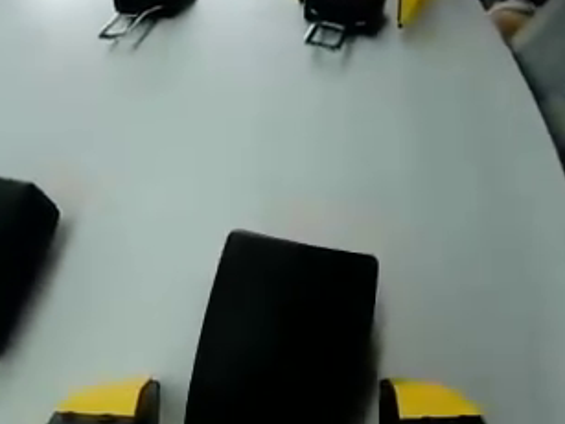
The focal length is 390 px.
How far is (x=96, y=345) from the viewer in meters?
0.129

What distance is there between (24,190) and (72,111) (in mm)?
80

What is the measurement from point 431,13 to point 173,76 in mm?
195

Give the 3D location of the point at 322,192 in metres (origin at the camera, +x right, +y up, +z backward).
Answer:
(0.017, 0.008, -0.166)

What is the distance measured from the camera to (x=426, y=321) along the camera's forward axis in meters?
0.138

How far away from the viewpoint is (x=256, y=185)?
0.551 ft

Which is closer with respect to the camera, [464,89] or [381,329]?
[381,329]

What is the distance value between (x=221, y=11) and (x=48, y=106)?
0.434ft

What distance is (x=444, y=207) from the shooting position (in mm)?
164

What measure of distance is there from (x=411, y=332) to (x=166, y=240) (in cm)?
10.2

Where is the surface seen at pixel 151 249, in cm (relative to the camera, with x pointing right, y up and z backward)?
(-5.3, -1.6, -15.1)

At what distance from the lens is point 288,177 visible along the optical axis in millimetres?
170

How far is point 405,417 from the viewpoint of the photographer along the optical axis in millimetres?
84

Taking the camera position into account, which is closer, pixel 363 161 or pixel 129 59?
pixel 363 161

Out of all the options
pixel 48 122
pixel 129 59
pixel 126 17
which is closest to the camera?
pixel 48 122

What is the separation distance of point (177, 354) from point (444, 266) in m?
0.109

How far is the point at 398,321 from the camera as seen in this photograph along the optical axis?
138 millimetres

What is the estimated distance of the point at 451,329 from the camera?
0.446 ft

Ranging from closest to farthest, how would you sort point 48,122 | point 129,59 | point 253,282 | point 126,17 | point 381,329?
point 253,282
point 381,329
point 48,122
point 129,59
point 126,17

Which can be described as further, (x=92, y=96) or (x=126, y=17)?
(x=126, y=17)

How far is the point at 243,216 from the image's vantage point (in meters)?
0.160

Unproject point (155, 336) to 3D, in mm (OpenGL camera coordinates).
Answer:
(-46, -46, -133)

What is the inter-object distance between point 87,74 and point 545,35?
0.318 meters
